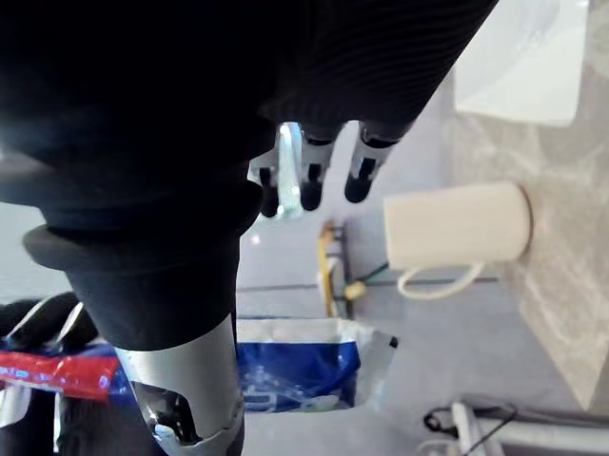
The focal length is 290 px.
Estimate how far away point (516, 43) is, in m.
0.379
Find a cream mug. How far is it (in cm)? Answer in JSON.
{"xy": [456, 225], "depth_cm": 28.3}
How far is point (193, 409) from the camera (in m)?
0.091
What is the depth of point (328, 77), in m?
0.066
